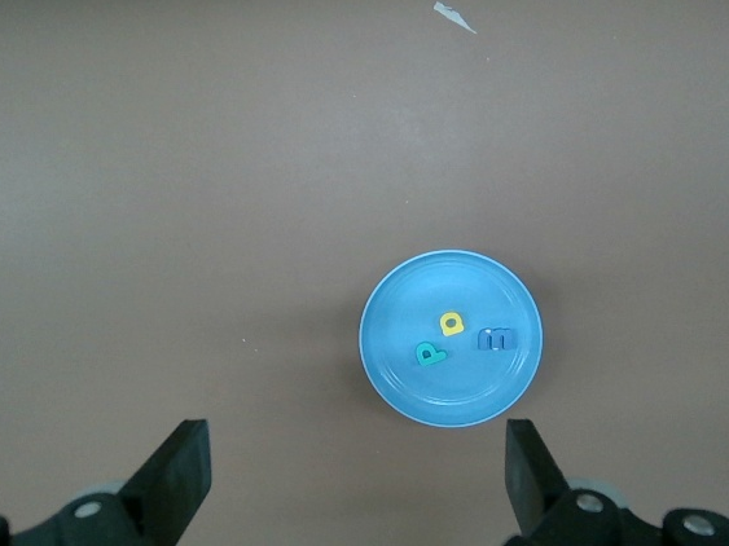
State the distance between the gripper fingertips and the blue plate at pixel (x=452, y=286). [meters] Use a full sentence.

From the end effector fingertips to the blue plate at pixel (x=452, y=286) it is 0.400 meters.

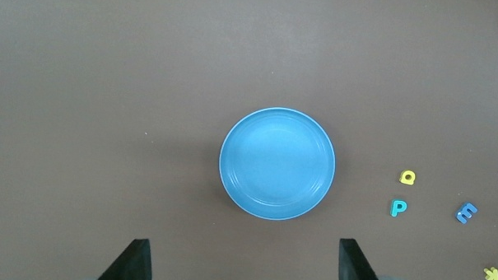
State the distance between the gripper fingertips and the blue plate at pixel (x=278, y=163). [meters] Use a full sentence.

From the end effector fingertips to the blue plate at pixel (x=278, y=163) it is 0.401 meters.

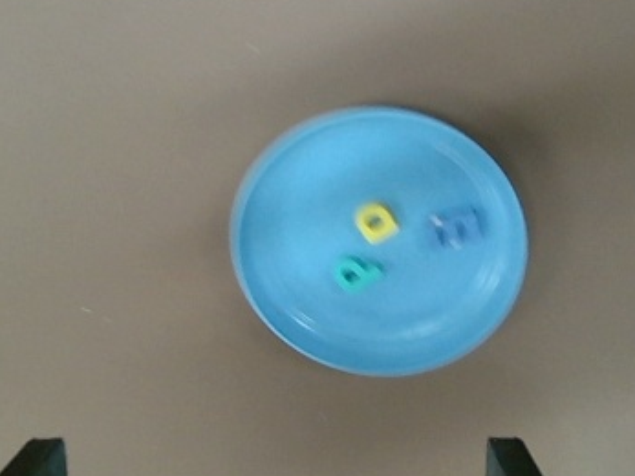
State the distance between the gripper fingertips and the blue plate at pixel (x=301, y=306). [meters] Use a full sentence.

From the end effector fingertips to the blue plate at pixel (x=301, y=306) it is 0.352 meters.

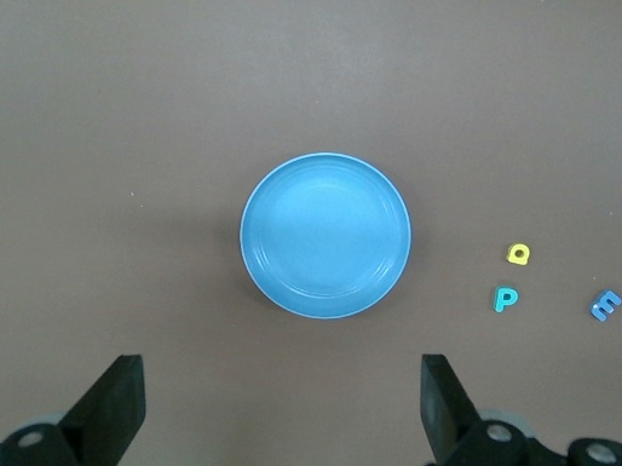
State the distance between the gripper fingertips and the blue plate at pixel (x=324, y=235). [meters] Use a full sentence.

From the end effector fingertips to the blue plate at pixel (x=324, y=235) it is 0.399 meters.

